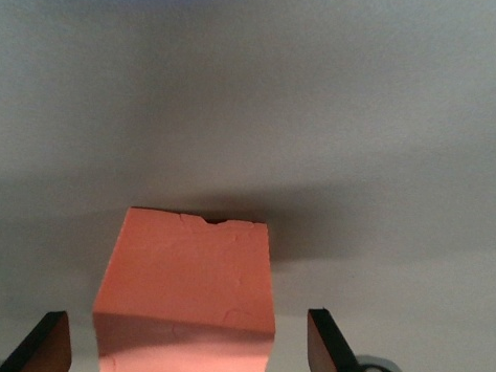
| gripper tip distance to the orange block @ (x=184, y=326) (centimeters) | 3 |
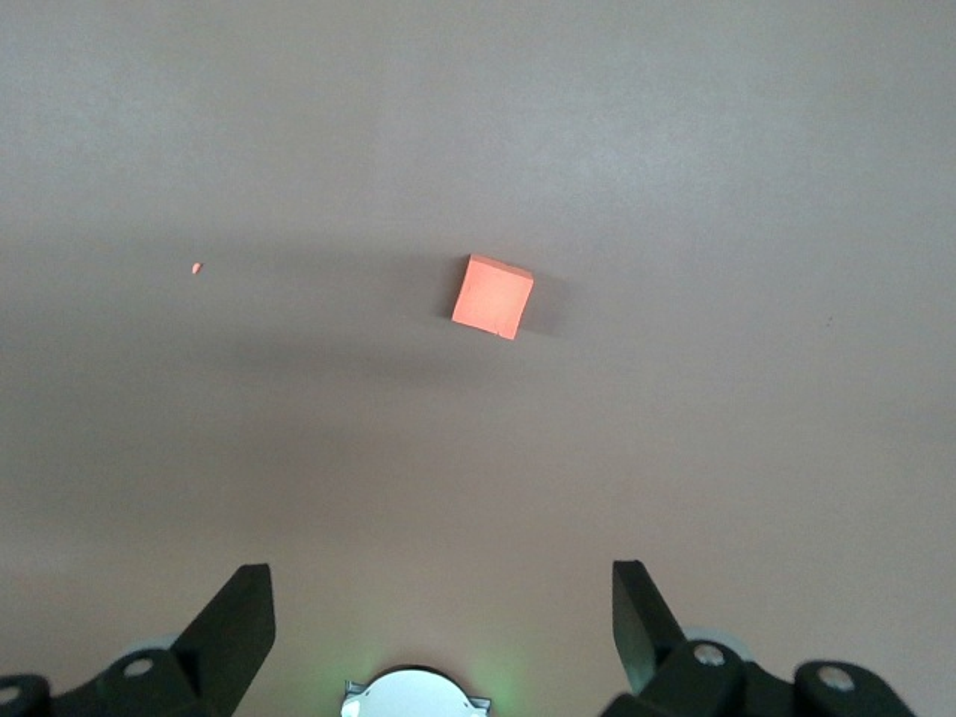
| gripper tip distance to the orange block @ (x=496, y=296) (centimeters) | 40 |
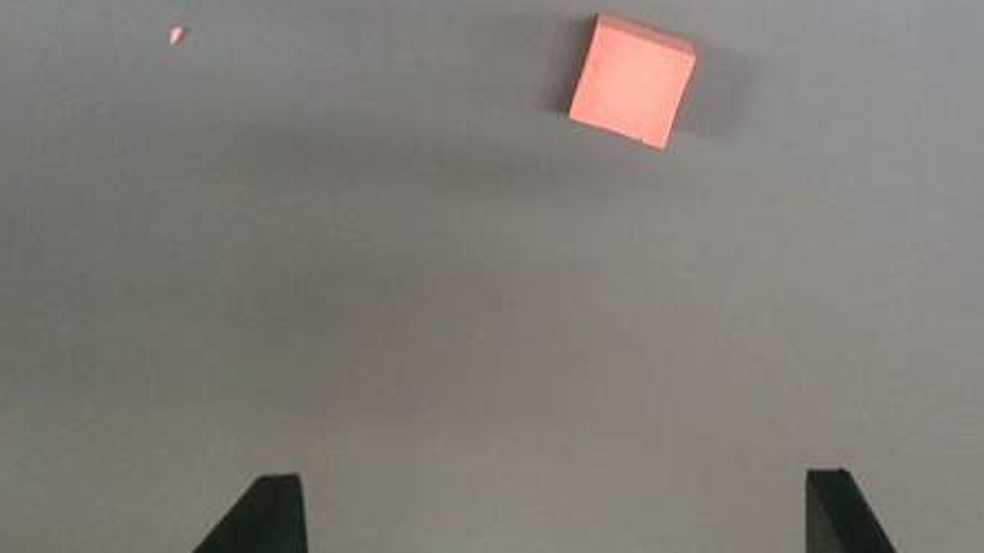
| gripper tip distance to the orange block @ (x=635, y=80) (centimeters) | 37 |
